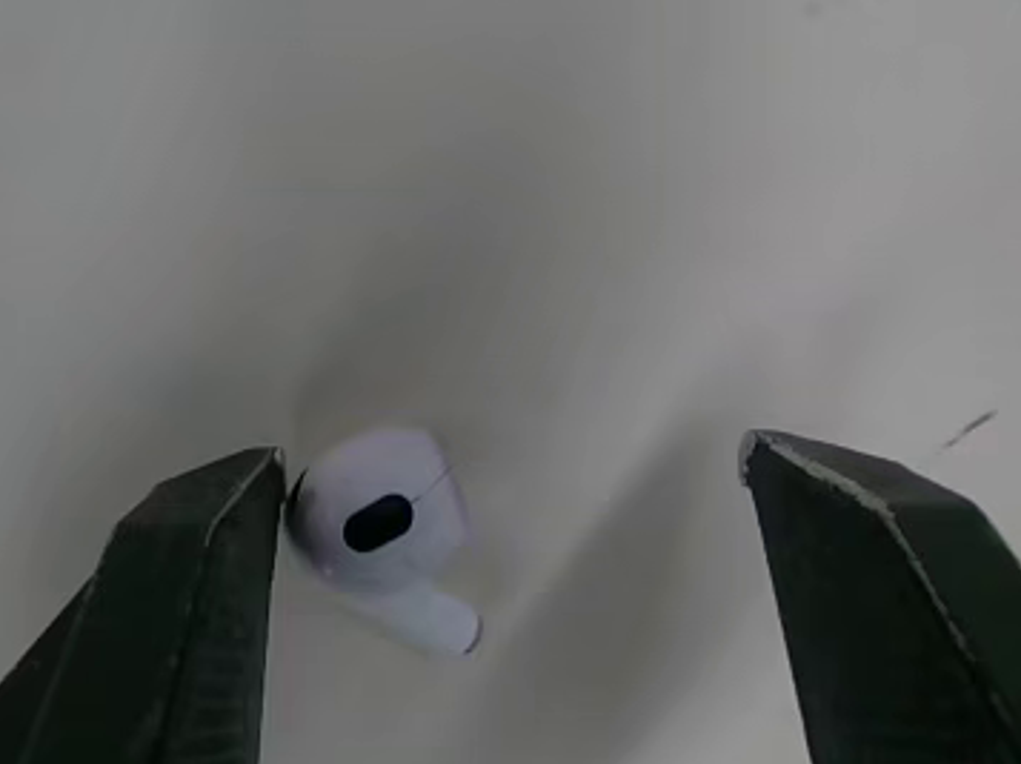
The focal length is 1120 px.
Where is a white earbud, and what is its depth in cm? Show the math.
Pixel: (378, 522)
Edge pixels: (306, 558), (467, 536)
Apparent size = sqrt((467 - 306)^2 + (558 - 536)^2) = 162 px
Physical size: about 1.5 cm
Depth = focal length * physical size / apparent size = 1120 * 1.5 / 162 = 10.4 cm
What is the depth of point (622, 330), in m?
0.108
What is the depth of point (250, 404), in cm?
10.4
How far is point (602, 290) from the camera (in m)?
0.106
